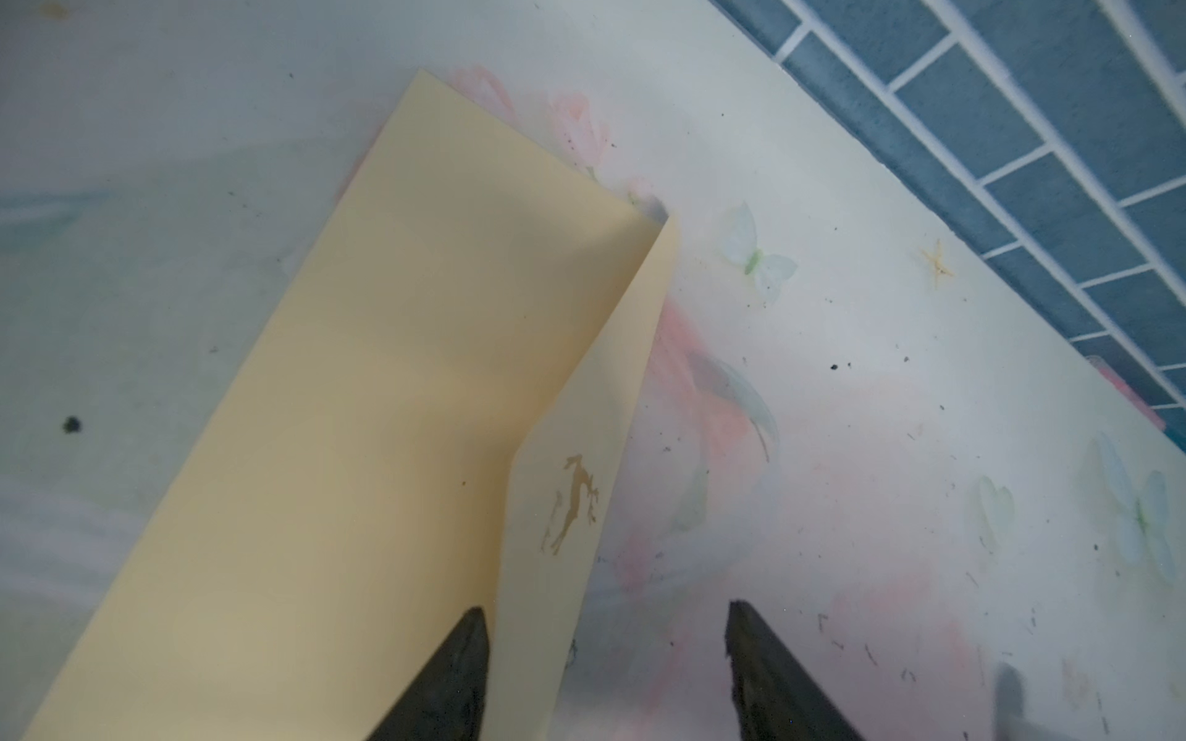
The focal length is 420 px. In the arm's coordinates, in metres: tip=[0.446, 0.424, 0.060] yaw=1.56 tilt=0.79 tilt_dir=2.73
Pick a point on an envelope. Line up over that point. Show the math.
Envelope: pixel (385, 417)
Where the gripper would land: (549, 591)
Offset right in the image ~ -0.052 m
Offset up in the image ~ 0.047 m
Image right, in the arm's axes = (cos(yaw), sin(yaw)) = (cos(1.56), sin(1.56)) = (0.011, 1.000)
Image up, in the arm's axes = (-sin(yaw), cos(yaw)) = (-1.000, 0.011)
Move = offset right * image right + offset up * image up = -0.052 * (0.011, 1.000) + 0.047 * (-1.000, 0.011) = (-0.048, -0.051) m
Target = tip + move = (0.446, 0.424) + (-0.048, -0.051) = (0.398, 0.373) m
Length of the move = sqrt((-0.048)**2 + (-0.051)**2) = 0.070 m
Lined up to begin with (within 0.02 m)? 0.070 >= 0.02, so no
